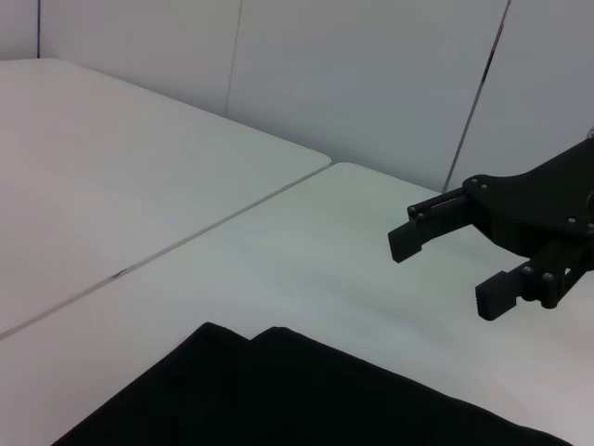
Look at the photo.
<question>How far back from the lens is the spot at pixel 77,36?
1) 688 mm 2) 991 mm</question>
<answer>2</answer>
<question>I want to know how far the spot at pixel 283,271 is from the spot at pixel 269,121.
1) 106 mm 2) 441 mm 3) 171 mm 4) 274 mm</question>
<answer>2</answer>
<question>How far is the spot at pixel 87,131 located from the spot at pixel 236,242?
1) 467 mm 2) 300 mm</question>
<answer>2</answer>
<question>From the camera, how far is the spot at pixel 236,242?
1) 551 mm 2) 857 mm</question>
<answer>1</answer>
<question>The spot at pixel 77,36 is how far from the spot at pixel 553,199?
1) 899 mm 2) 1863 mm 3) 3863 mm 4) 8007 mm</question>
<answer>1</answer>
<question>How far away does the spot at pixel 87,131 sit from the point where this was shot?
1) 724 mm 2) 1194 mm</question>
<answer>1</answer>
